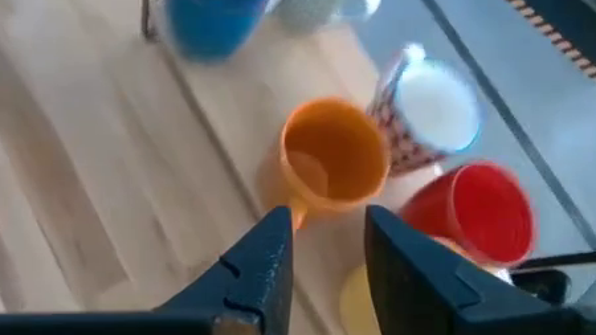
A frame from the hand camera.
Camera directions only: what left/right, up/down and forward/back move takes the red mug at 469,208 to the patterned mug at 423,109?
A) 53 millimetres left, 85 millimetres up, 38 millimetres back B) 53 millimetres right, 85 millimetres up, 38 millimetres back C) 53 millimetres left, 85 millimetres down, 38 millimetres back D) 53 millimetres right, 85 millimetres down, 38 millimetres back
A) 53 millimetres left, 85 millimetres up, 38 millimetres back
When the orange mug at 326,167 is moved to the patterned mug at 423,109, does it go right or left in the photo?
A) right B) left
A) right
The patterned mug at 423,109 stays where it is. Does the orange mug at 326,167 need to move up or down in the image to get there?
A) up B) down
A) up
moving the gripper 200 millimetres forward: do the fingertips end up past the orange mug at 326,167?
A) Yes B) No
B) No
